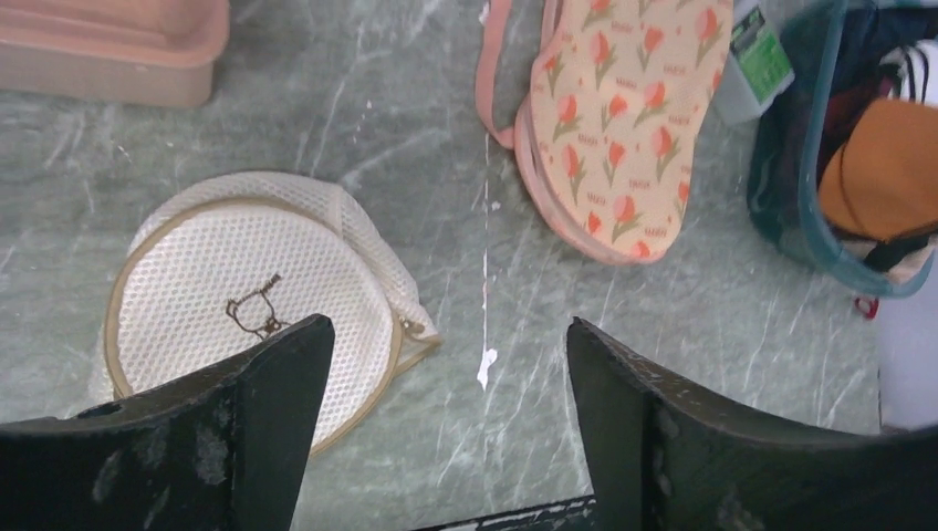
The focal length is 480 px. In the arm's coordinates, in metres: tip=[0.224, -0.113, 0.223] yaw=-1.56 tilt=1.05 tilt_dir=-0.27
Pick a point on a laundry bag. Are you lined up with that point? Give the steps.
Laundry bag: at (262, 251)
Going straight down, the gripper lands at: (328, 316)
Offset right in the image ≈ -0.048 m
Offset up in the image ≈ 0.041 m
Image right, in the arm's axes = (cos(yaw), sin(yaw)) = (cos(-1.56), sin(-1.56)) = (0.011, -1.000)
Image up, in the arm's axes = (-sin(yaw), cos(yaw)) = (1.000, 0.011)
Move = offset right × image right + offset up × image up = -0.048 × (0.011, -1.000) + 0.041 × (1.000, 0.011) = (0.040, 0.048) m
New position = tip + move = (0.224, -0.113) + (0.040, 0.048) = (0.264, -0.065) m
Distance to move = √(0.040² + 0.048²) = 0.062 m
Lined up (within 0.02 m)? 0.062 ≥ 0.02, so no
